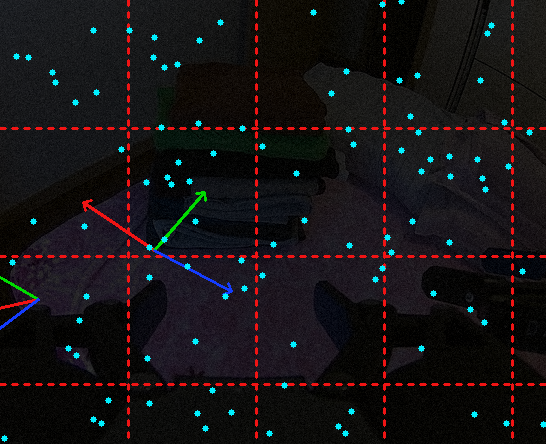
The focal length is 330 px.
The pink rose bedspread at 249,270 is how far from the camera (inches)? 26.7
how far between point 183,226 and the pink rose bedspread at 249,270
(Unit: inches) 6.9
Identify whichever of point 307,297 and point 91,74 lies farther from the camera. point 91,74
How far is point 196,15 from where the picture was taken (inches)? 59.8
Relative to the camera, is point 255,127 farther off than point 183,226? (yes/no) No.
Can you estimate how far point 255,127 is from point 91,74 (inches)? 47.7
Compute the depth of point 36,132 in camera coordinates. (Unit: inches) 44.8
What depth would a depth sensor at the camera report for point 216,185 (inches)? 20.0
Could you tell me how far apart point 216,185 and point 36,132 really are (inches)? 46.0
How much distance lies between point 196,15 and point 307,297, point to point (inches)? 63.1
